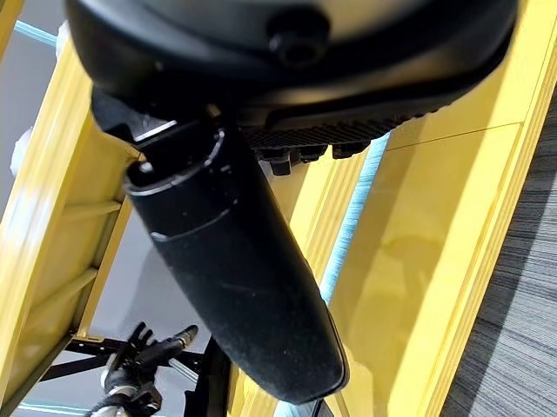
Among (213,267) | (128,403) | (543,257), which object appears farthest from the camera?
(543,257)

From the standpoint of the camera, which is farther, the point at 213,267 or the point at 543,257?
the point at 543,257

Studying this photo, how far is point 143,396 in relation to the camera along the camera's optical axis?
0.47 m

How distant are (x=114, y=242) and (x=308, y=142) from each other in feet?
2.96

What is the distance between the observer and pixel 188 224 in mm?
60

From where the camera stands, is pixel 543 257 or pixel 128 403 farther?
pixel 543 257

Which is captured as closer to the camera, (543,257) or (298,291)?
(298,291)

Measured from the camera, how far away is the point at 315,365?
0.277 ft

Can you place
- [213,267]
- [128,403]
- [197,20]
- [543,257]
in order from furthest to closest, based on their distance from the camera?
[543,257] > [128,403] > [213,267] > [197,20]

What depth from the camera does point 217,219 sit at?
6.0 centimetres

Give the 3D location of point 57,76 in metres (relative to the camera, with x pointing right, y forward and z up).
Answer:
(-0.260, 0.303, 0.166)

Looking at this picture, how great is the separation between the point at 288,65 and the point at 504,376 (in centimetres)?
85.1

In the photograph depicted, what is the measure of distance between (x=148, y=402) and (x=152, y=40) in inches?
23.26

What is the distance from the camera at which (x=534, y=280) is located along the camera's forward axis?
59.7 cm

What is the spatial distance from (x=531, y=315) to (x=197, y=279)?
2.678 feet

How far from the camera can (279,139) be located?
7.9 cm

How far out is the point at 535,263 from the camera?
605 mm

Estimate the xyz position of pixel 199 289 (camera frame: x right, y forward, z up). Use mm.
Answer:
(-20, 68, -19)

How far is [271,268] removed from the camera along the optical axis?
0.223 ft

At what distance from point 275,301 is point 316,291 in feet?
0.05

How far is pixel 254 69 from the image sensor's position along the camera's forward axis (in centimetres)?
4.7

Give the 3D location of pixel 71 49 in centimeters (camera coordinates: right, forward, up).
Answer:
(-24.4, 30.5, 19.8)
